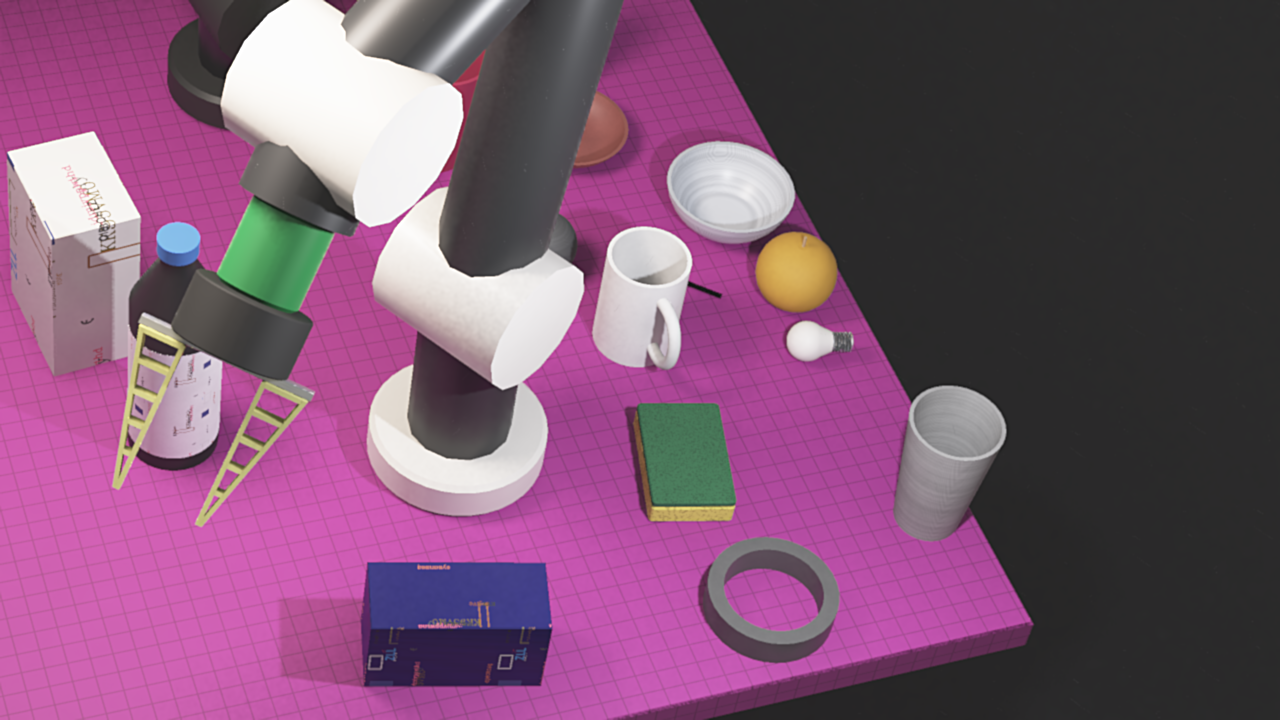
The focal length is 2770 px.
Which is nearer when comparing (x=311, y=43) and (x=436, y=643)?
(x=311, y=43)

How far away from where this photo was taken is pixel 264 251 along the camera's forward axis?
5.727 ft

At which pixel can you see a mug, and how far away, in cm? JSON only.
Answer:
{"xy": [642, 298], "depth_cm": 217.0}

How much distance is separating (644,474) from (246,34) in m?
0.499

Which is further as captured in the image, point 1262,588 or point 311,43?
point 1262,588

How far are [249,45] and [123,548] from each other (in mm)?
471

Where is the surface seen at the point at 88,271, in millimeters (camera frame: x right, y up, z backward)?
(-412, 66, -2067)

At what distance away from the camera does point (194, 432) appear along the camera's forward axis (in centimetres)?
206.5

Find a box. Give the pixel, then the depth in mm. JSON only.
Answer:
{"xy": [455, 624], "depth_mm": 1943}

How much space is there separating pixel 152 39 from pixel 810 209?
4.596ft

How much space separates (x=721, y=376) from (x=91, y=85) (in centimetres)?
59.9

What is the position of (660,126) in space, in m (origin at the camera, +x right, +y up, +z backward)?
(0.018, 0.204, -2.423)

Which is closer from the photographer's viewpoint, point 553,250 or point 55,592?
point 55,592

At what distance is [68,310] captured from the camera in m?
2.088

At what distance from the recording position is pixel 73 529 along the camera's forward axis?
2.040 m

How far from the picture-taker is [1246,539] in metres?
3.366

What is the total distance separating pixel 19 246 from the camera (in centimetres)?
212.2

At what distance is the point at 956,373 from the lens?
11.428 ft

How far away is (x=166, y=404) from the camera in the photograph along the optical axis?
2034 millimetres
